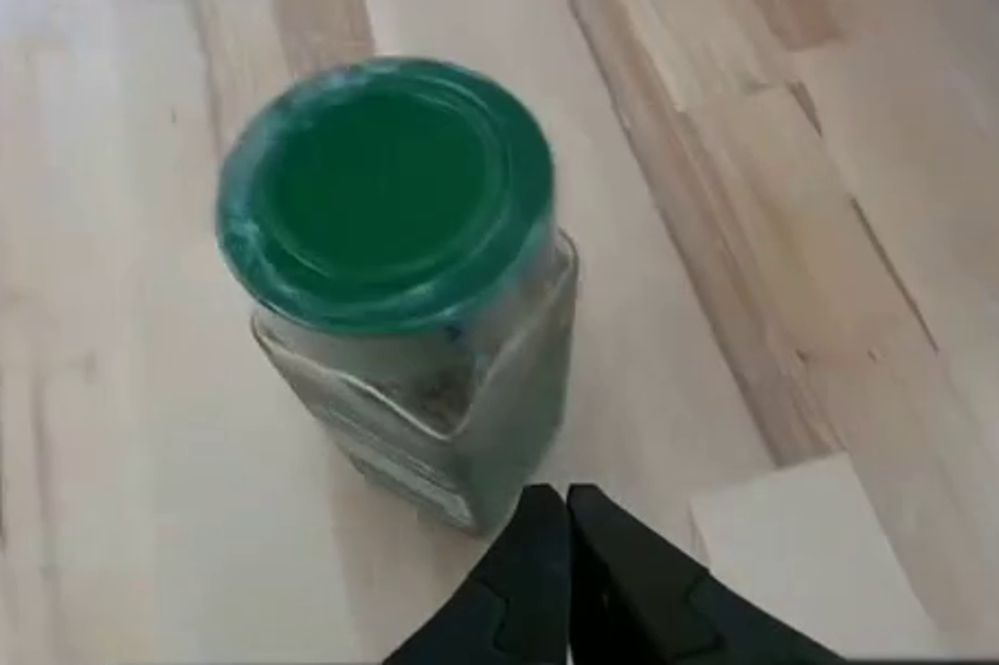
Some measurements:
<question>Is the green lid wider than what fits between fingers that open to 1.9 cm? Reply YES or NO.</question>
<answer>YES</answer>
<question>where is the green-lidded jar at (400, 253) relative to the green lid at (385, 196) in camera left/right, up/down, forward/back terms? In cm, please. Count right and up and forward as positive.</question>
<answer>+0.2, -0.8, -0.2</answer>
